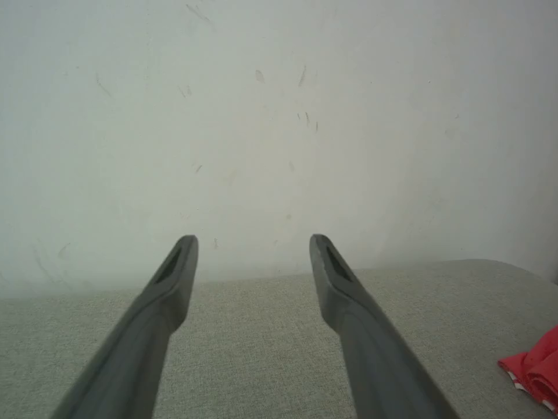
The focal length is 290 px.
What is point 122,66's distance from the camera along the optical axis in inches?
13.00

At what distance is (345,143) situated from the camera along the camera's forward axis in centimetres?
46.7

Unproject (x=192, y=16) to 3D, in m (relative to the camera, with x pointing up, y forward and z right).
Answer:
(0.237, 0.332, -0.107)

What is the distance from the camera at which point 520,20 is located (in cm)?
47.4

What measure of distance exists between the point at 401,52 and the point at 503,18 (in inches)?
8.06

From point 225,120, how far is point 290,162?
0.12 metres

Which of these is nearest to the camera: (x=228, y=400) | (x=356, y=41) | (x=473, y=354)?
(x=228, y=400)

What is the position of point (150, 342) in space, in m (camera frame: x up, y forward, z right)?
(-0.031, 0.065, -0.030)

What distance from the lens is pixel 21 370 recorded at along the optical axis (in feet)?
0.68

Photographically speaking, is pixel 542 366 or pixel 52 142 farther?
pixel 52 142

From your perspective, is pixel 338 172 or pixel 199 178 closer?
pixel 199 178

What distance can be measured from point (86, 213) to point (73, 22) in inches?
9.54

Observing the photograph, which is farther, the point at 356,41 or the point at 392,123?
the point at 392,123

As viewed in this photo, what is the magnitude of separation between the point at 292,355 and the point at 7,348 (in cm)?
25.1

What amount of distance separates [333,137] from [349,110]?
4.7 cm

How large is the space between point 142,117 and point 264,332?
1.000 ft

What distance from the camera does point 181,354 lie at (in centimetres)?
24.1

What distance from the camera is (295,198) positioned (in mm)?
480

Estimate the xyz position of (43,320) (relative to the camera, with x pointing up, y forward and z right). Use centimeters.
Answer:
(-11.2, 26.5, -23.7)

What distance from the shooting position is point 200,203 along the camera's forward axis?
433mm

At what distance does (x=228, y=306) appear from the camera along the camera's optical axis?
314mm

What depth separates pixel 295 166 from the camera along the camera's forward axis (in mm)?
456

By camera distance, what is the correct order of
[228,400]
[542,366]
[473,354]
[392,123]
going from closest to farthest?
[228,400] < [542,366] < [473,354] < [392,123]
